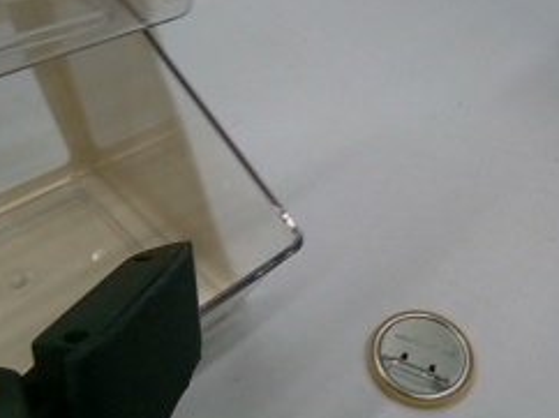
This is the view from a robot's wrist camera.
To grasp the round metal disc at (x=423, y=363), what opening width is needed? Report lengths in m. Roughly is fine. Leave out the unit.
0.04
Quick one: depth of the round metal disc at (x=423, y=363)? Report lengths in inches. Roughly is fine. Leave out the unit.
8
